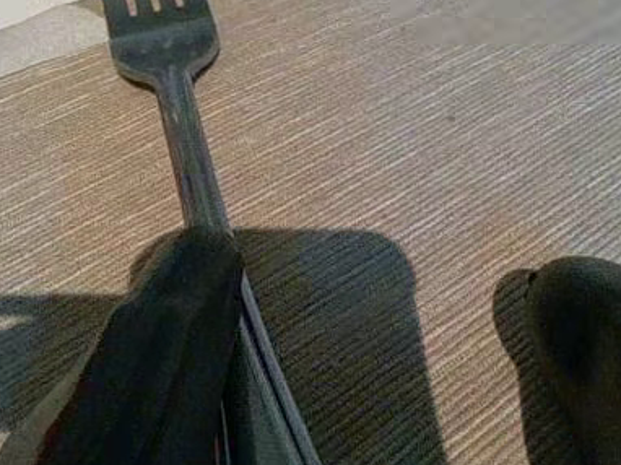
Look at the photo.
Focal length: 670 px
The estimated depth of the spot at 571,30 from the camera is 0.150 metres.
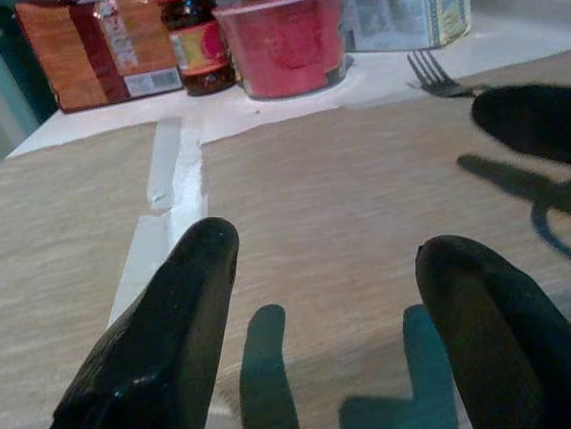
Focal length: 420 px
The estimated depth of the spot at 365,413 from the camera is 0.154 metres.
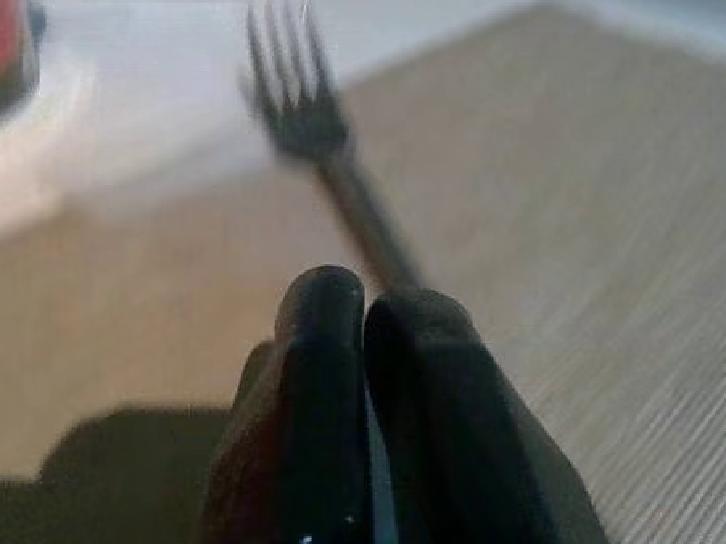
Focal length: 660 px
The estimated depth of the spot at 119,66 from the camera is 0.247 metres.
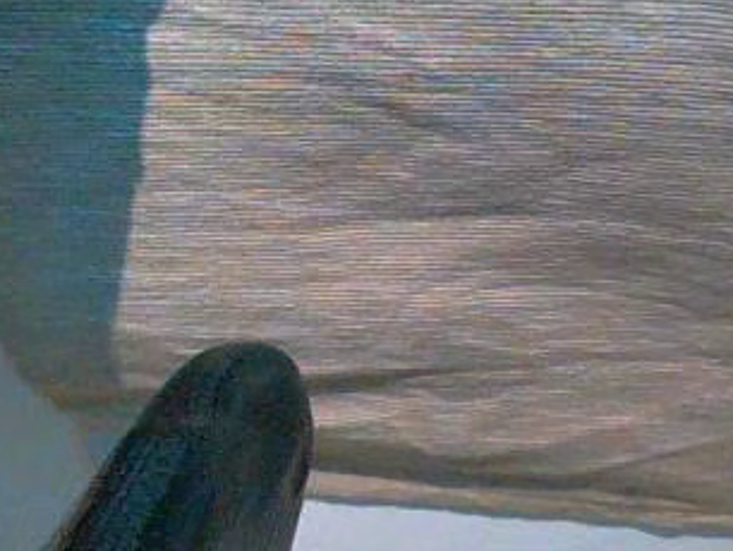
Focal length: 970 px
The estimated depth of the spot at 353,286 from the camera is 0.266 metres.
